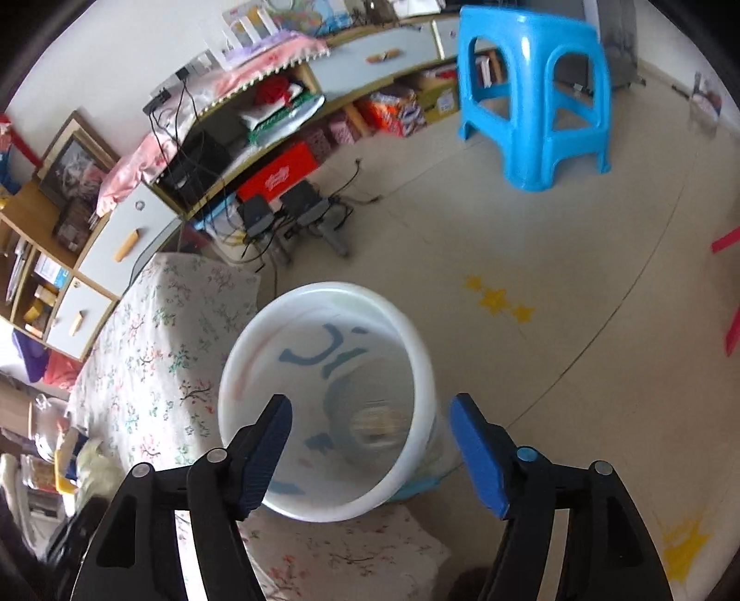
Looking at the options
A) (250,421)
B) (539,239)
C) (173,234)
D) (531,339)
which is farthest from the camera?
(173,234)

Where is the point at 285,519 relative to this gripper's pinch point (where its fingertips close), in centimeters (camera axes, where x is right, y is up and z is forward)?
(-7.4, -12.9, 6.6)

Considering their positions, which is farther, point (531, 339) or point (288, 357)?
point (531, 339)

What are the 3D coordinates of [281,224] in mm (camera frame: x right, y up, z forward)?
(-231, 262, 680)

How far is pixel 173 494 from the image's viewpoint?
2.23 inches

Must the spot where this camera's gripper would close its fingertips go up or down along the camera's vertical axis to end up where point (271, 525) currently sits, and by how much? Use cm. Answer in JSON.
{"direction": "down", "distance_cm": 12.4}

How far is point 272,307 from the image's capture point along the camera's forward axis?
0.25 metres

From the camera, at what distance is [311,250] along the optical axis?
2.309 feet

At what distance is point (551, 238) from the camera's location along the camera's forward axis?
510mm

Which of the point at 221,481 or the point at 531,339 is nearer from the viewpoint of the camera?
the point at 221,481

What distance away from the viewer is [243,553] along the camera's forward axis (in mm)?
43

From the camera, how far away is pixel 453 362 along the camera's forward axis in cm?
48.5

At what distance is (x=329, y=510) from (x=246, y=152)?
883mm

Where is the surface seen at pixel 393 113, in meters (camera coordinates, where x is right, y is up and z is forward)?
(0.071, 0.672, 0.722)

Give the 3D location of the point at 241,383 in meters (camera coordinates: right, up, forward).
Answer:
(-0.124, -0.055, 0.249)

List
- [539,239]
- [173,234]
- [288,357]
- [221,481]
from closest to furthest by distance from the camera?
[221,481], [288,357], [539,239], [173,234]

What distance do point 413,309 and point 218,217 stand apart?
2.235 ft

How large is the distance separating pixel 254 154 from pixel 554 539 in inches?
44.47

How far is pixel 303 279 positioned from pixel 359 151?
0.52 m

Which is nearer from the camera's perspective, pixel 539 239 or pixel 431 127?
pixel 539 239

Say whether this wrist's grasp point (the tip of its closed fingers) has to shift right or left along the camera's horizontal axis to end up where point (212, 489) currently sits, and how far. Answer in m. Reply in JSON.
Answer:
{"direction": "left", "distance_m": 0.042}

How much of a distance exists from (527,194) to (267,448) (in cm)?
73.8

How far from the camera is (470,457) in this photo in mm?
86

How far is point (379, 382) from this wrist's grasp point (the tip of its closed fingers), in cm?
24.7

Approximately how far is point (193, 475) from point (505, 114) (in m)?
1.03

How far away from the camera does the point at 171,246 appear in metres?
0.68

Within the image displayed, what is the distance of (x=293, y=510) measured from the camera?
6.78 inches
